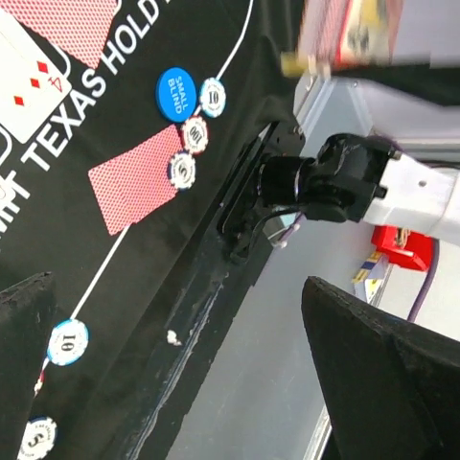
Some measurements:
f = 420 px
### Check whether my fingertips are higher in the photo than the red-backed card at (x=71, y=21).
No.

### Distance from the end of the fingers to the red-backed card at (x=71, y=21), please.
Something like 26.4 cm.

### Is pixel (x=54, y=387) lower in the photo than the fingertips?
Yes.

